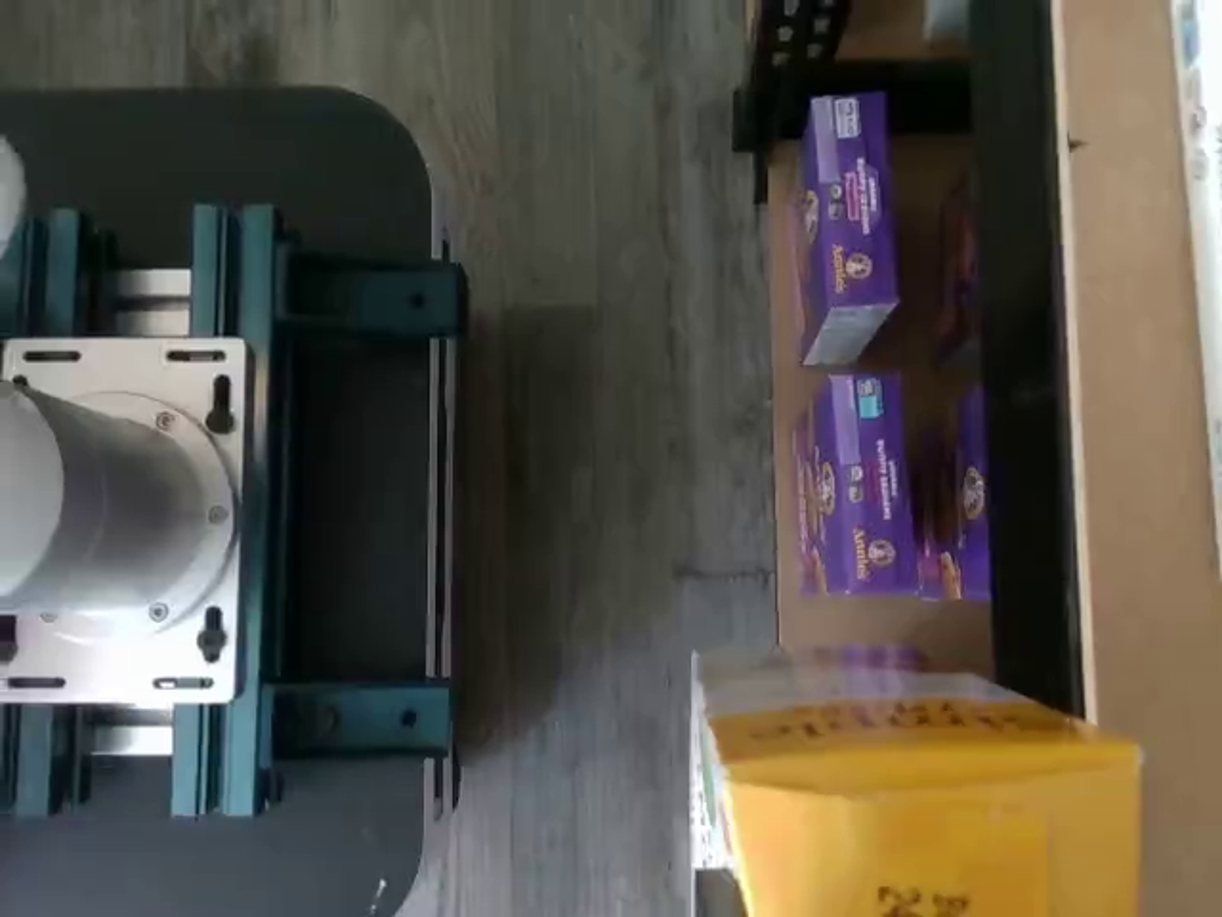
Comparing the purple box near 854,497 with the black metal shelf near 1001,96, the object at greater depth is the purple box.
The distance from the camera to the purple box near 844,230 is 74.8cm.
